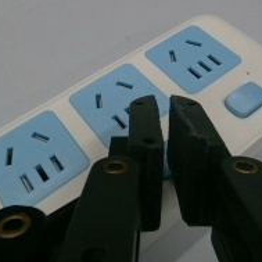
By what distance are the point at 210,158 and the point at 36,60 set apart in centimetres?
14.3

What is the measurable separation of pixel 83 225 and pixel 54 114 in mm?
77

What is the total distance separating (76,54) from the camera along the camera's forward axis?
0.19 metres

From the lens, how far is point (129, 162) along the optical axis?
0.243ft

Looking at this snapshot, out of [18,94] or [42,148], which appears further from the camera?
[18,94]

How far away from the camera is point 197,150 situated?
79mm

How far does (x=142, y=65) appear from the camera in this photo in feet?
0.45

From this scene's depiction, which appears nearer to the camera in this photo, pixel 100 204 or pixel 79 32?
pixel 100 204

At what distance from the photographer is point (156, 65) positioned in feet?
0.45

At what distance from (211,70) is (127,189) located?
0.09 m

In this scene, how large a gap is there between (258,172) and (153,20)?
0.502 feet

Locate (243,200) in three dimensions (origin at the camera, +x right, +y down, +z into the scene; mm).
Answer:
(24, 15, 63)

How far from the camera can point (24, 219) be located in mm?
64

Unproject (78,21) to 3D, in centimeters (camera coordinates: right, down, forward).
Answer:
(-3.6, -7.4, 20.3)

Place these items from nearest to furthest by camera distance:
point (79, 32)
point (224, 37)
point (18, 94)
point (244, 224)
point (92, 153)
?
point (244, 224) < point (92, 153) < point (224, 37) < point (18, 94) < point (79, 32)

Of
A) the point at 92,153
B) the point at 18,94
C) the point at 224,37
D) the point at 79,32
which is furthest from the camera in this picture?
the point at 79,32

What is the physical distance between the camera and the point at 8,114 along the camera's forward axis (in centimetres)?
16.6

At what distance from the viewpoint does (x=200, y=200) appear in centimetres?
8.1

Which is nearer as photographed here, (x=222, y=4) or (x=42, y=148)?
(x=42, y=148)

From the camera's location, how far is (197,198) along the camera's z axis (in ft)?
0.27

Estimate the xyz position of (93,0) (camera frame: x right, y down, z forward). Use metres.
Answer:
(-0.027, -0.094, 0.214)

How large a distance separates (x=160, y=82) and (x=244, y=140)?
4.4 centimetres
